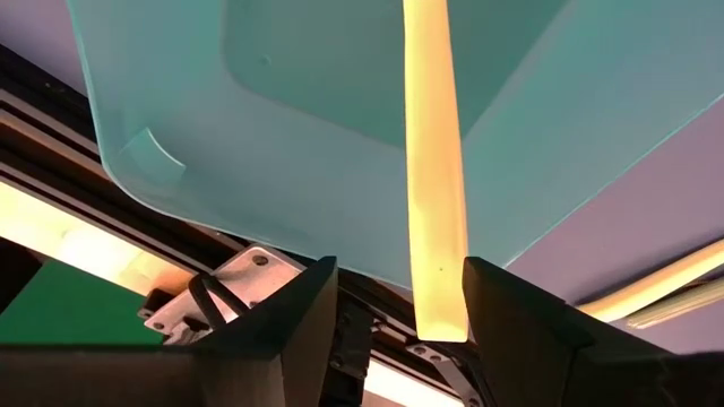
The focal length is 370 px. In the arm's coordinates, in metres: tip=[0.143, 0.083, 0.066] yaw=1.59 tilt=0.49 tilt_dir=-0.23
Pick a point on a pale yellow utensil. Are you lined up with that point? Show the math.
Pale yellow utensil: at (433, 170)
Where the gripper would land: (401, 239)
Gap right in the image ≈ 0.007 m
Gap up in the image ≈ 0.020 m
Image right, in the arm's axes = (cos(yaw), sin(yaw)) = (cos(1.59), sin(1.59)) = (-0.019, 1.000)
Image up, in the arm's axes = (-sin(yaw), cos(yaw)) = (-1.000, -0.019)
Move = gap right × image right + gap up × image up = 0.007 × (-0.019, 1.000) + 0.020 × (-1.000, -0.019) = (-0.020, 0.007) m
Target = tip + move = (0.143, 0.083) + (-0.020, 0.007) = (0.123, 0.090) m
Length of the move = √((-0.020)² + 0.007²) = 0.021 m
Lined up (within 0.02 m)? 0.021 ≥ 0.02, so no
